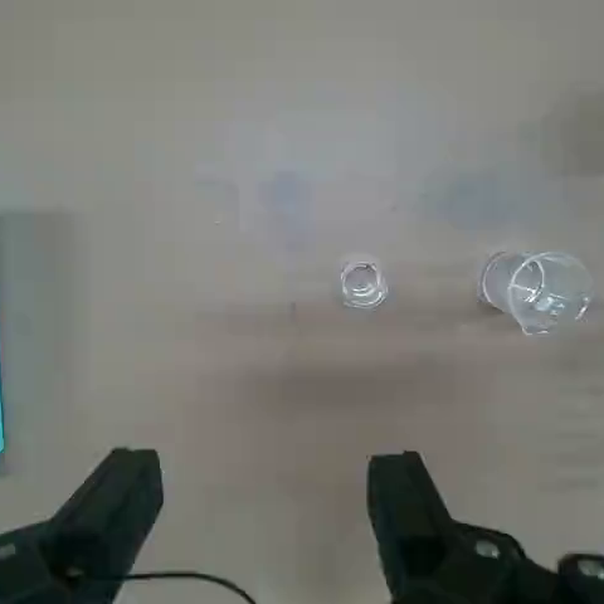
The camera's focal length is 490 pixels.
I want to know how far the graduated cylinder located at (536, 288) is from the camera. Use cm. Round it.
Approximately 55 centimeters.
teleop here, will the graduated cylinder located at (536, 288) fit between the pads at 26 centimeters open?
Yes
